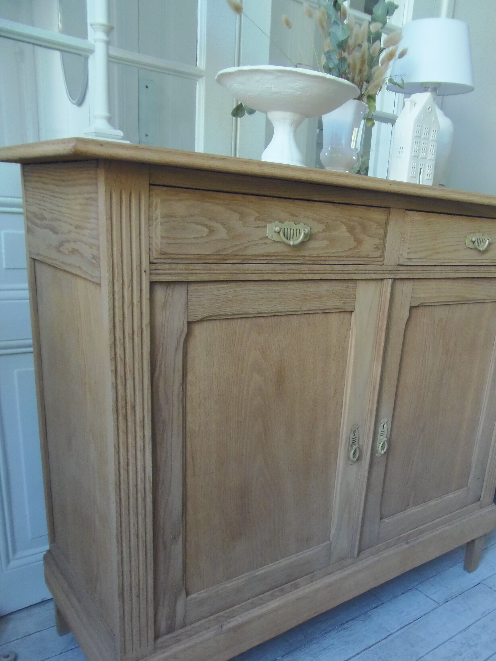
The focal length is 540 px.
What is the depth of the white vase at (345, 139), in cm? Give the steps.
Opposite edges: (350, 100), (335, 170)
Actual size ~ 14.5 cm
Size in the image = sqrt((350 - 335)**2 + (170 - 100)**2) = 72 px
Depth = focal length * actual size / size in the image = 540 * 14.5 / 72 = 108.8 cm
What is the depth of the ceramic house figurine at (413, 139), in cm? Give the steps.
Opposite edges: (421, 92), (410, 182)
Actual size ~ 19.1 cm
Size in the image = sqrt((421 - 410)**2 + (182 - 92)**2) = 91 px
Depth = focal length * actual size / size in the image = 540 * 19.1 / 91 = 113.3 cm
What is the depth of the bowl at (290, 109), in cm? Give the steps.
Opposite edges: (221, 84), (355, 85)
Actual size ~ 23.2 cm
Size in the image = sqrt((355 - 221)**2 + (85 - 84)**2) = 134 px
Depth = focal length * actual size / size in the image = 540 * 23.2 / 134 = 93.5 cm
